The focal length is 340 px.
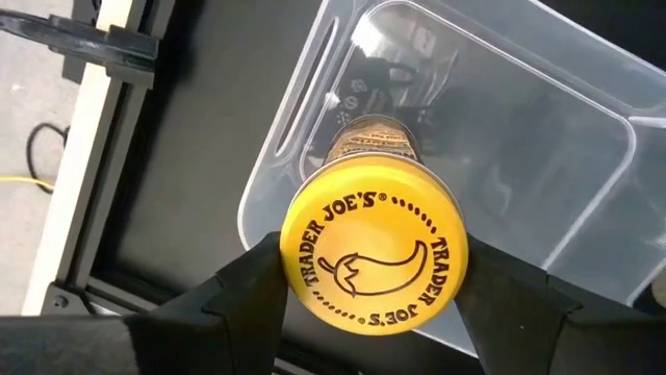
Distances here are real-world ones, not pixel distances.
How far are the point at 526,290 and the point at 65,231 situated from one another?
0.859ft

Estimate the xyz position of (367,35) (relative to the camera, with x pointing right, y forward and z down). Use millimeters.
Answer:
(17, 184, -85)

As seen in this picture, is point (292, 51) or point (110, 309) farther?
point (110, 309)

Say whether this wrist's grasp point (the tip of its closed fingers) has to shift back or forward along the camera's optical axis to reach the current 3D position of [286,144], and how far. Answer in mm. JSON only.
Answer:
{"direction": "forward", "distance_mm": 97}

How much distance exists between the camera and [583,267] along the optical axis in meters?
0.225

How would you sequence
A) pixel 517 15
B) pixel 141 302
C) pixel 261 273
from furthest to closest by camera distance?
pixel 141 302 > pixel 517 15 > pixel 261 273

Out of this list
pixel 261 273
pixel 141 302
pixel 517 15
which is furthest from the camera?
pixel 141 302

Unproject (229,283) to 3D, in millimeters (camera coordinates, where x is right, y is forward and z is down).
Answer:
(-22, 70, 19)

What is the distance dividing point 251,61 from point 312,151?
0.062 meters

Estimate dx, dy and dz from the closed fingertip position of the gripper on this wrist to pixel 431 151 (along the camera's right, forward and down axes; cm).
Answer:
(4.7, 9.3, -4.3)

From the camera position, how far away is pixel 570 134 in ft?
0.645

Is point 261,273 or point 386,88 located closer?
point 261,273

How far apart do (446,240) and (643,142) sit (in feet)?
0.649

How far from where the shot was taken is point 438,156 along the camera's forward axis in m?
0.203

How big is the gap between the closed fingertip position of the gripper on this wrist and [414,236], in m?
0.030

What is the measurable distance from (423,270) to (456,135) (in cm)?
13.6

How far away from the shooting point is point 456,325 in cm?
23.7

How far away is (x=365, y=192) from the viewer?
0.260 ft

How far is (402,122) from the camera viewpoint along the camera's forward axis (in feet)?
0.648

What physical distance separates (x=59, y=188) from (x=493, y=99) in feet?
0.889

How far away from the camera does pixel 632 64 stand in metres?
0.184

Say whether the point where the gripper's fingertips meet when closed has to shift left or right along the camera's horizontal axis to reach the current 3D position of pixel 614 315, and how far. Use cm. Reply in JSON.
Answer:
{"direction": "right", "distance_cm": 3.7}

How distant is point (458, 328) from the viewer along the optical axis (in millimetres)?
237

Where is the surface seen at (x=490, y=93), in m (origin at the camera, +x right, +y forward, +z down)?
(0.088, 0.191, -0.055)

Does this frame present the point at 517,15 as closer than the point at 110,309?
Yes

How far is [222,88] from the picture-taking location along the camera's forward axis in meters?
0.199
